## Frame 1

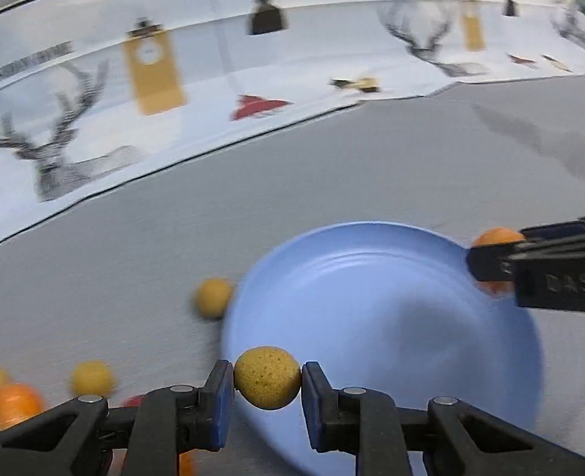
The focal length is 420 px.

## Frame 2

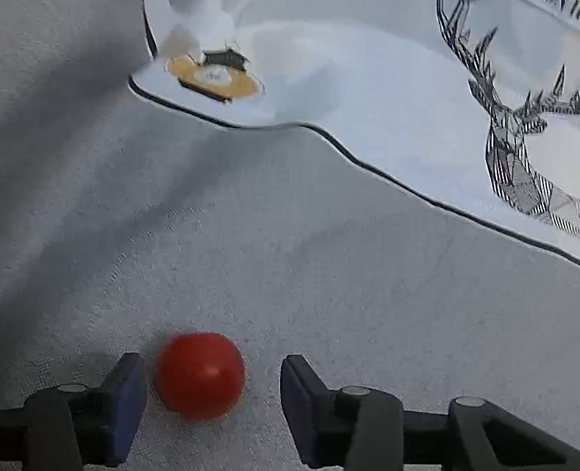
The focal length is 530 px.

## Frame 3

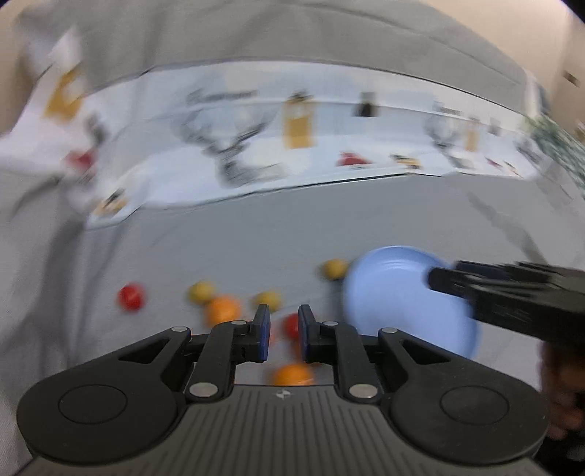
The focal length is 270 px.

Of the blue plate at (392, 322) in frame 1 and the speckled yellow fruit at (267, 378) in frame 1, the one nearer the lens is the speckled yellow fruit.
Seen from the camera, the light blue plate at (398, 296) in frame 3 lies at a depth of 33.1 cm.
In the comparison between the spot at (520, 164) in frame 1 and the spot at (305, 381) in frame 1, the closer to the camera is the spot at (305, 381) in frame 1.
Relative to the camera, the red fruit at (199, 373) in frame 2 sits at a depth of 17.0 cm.
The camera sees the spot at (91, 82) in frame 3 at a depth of 31.8 cm.
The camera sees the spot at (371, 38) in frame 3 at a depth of 44.6 cm.
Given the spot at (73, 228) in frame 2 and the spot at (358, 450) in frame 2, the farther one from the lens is the spot at (73, 228) in frame 2.
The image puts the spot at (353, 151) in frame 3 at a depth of 56.7 cm.
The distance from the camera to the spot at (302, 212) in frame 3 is 41.9 cm.
